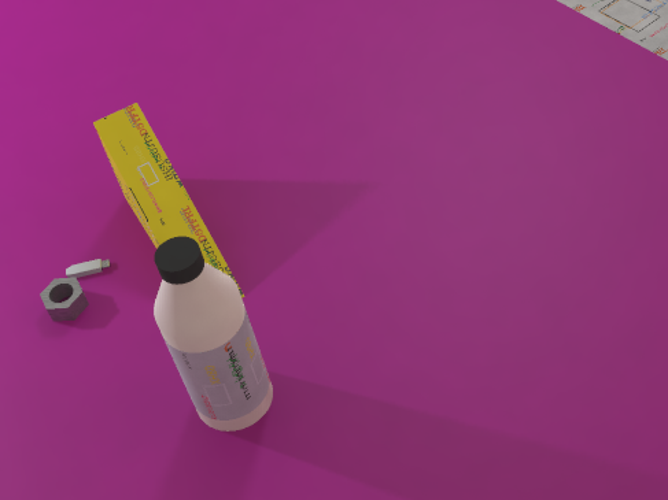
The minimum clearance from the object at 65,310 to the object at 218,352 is 13.7 cm.
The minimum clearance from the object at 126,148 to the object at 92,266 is 3.9 cm.
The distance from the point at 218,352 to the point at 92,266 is 23.9 cm.
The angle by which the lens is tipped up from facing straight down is 42 deg.
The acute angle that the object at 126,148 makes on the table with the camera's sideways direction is 61 deg.
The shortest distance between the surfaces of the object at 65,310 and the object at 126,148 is 7.1 cm.
